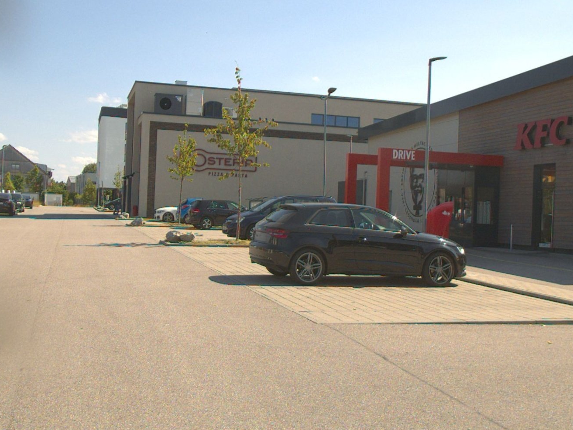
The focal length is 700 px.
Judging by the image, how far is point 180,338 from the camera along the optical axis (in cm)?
754

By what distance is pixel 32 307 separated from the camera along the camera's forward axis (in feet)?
31.3

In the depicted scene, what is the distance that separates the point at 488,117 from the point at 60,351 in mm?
24267

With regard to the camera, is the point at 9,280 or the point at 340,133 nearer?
the point at 9,280

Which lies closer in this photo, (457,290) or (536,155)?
(457,290)

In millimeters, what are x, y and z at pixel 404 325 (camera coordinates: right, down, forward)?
(1435, 1281, 8701)

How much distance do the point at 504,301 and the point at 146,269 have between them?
7226 millimetres

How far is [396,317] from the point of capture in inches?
367

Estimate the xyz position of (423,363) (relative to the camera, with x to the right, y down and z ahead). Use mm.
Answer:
(1292, 1331, 6754)

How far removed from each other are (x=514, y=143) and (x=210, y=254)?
13.9 meters

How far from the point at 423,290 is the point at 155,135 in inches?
1480

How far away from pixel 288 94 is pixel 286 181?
8.19 meters

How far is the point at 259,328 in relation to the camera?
8.17 m

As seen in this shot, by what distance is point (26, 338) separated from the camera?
7.48 meters

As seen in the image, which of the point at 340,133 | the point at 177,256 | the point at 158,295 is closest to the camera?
the point at 158,295

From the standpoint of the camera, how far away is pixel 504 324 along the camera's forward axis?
9161 mm

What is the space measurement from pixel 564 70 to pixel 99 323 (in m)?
20.6

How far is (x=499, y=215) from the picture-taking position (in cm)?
2809

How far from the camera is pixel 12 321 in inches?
334

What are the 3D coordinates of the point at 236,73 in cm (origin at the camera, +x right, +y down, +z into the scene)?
(-169, -449, 2343)

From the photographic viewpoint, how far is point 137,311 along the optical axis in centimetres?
930

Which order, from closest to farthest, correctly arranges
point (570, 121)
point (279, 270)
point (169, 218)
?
point (279, 270) → point (570, 121) → point (169, 218)

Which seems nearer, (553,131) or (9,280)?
(9,280)
